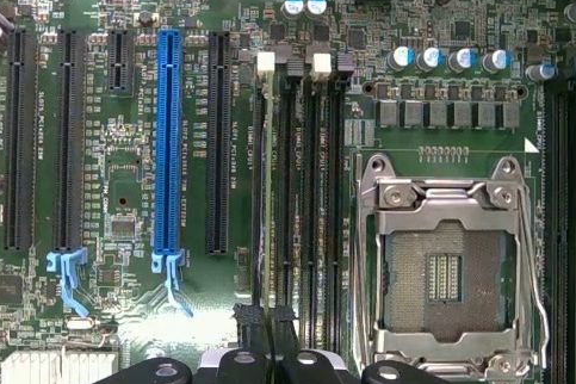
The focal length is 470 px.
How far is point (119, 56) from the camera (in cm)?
19.3
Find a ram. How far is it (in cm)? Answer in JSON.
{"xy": [260, 200], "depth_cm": 19.7}
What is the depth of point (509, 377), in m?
0.194
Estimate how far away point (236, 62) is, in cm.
19.9
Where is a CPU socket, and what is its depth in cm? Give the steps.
Pixel: (446, 272)
Opposite edges: (353, 274), (538, 279)
Size in pixels = sqrt((538 - 353)^2 + (279 - 274)^2) = 185 px
Actual size ≈ 7.7 cm
Distance = focal length * actual size / size in pixels = 470 * 7.7 / 185 = 19.6 cm
